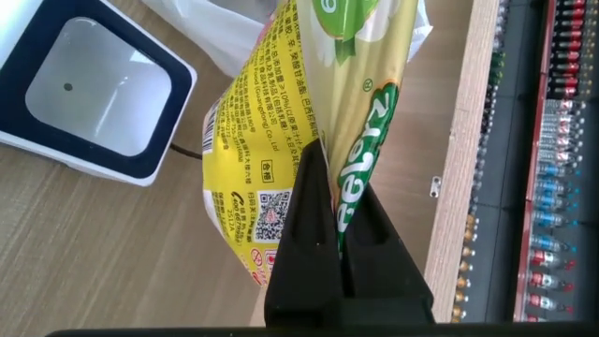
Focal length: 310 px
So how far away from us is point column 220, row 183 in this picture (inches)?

6 inches.

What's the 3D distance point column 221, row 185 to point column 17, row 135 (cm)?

12 centimetres.

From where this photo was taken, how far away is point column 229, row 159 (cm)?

15 centimetres.

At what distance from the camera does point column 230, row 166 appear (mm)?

154 millimetres.

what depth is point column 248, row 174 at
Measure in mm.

148 millimetres.

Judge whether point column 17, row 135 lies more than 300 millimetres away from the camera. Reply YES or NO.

NO.

